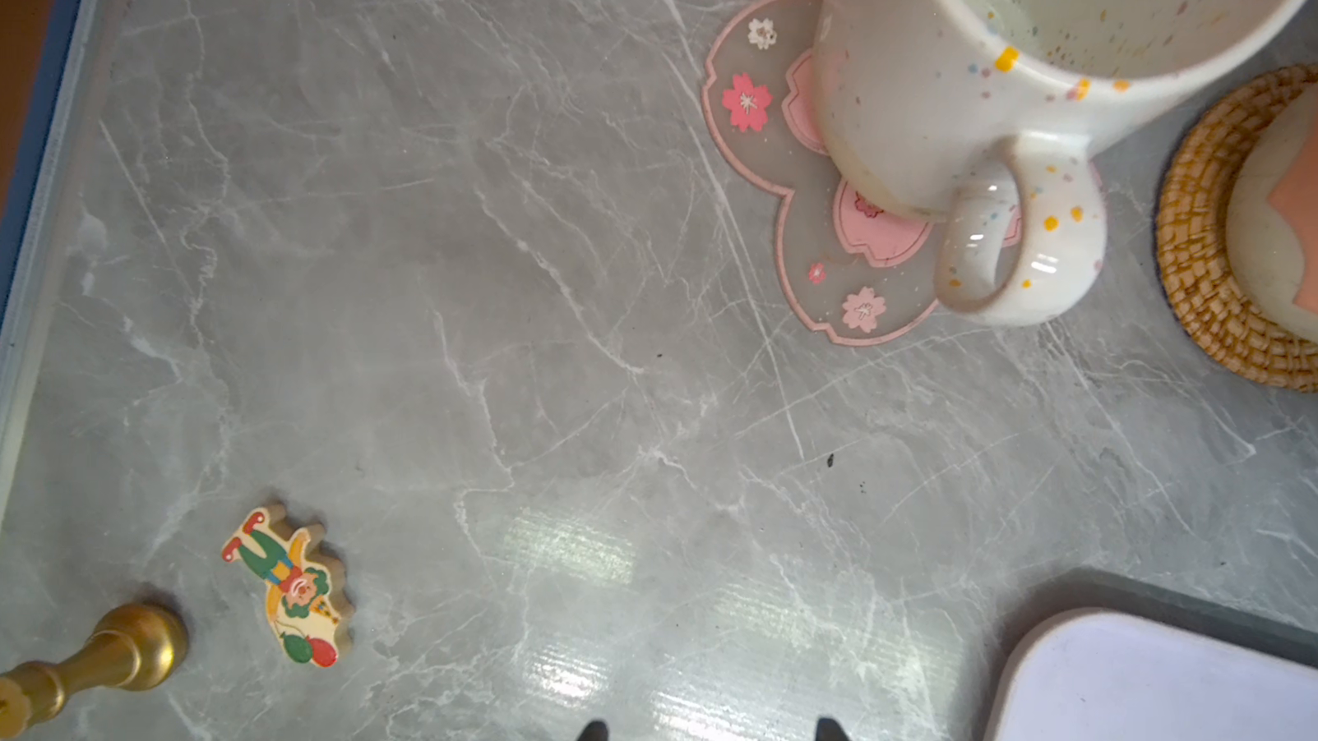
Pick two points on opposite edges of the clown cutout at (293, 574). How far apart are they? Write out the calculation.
Physical span: about 5.6 cm
Edge pixels: (252, 512), (344, 651)
Span in pixels = sqrt((344 - 252)^2 + (651 - 512)^2) = 167 px
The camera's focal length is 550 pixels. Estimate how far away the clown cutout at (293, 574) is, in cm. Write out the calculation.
Depth = focal length * physical span / span in pixels = 550 * 5.6 / 167 = 18.4 cm
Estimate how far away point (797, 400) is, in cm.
20.3
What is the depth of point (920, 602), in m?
0.208
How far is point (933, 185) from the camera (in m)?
0.153
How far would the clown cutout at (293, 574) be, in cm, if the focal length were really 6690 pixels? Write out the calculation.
Depth = focal length * physical span / span in pixels = 6690 * 5.6 / 167 = 224.3 cm
